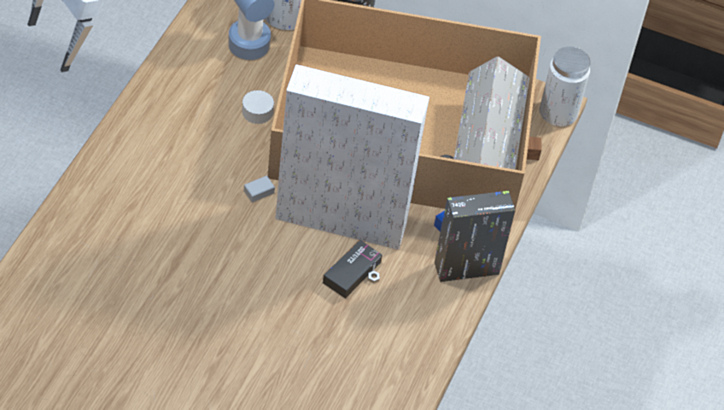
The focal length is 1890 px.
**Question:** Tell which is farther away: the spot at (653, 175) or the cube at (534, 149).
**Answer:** the spot at (653, 175)

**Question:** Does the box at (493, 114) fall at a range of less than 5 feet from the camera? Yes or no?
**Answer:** no

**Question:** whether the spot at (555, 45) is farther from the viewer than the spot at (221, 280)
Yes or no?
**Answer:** yes

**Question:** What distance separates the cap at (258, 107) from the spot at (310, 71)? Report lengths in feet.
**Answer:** approx. 1.1 feet

